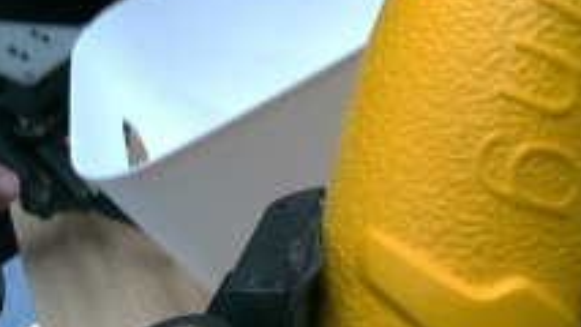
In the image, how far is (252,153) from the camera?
242 millimetres

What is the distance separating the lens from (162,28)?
0.388 meters

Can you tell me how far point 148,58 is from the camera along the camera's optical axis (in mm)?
393

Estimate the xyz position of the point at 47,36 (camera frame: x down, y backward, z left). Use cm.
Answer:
(-7.9, -41.3, 15.0)

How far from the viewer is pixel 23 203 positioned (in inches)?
16.27

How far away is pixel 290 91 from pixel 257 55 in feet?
0.575

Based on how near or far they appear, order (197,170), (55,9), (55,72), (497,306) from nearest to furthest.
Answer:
(497,306)
(197,170)
(55,72)
(55,9)

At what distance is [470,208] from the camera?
68 millimetres

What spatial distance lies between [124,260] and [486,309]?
1.355 ft

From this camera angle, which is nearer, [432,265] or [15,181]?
[432,265]

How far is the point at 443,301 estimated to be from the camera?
0.222ft

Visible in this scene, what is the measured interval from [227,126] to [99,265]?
0.884ft

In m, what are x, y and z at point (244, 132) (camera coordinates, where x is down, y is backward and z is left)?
(-0.012, -0.236, 0.016)

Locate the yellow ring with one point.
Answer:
[473, 271]

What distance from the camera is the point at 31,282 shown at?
0.488 m

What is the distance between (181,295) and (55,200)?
0.326 feet

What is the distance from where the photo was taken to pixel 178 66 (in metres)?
0.397

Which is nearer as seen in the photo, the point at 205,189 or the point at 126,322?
the point at 205,189
